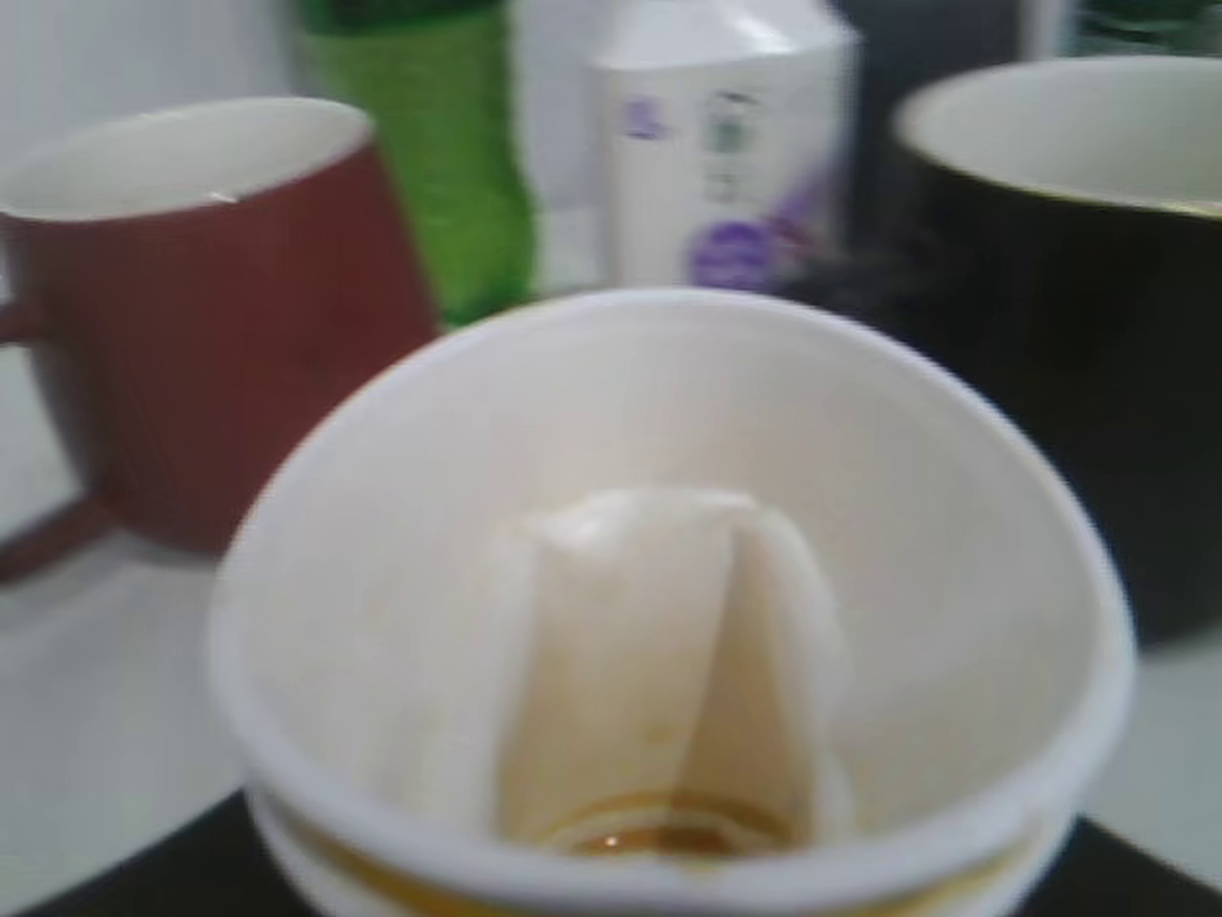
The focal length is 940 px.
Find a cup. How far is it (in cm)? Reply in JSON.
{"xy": [214, 266], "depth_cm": 17.2}
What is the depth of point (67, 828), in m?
0.161
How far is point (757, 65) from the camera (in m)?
0.195
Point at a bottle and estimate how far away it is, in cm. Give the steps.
Location: (722, 94)
Endpoints: (600, 145), (844, 145)
Span in the image = 844 - 600 = 244 px
Physical span ≈ 5.4 cm
Depth = focal length × physical span / span in the image = 940 × 5.4 / 244 = 20.8 cm
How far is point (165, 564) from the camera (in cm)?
21.7
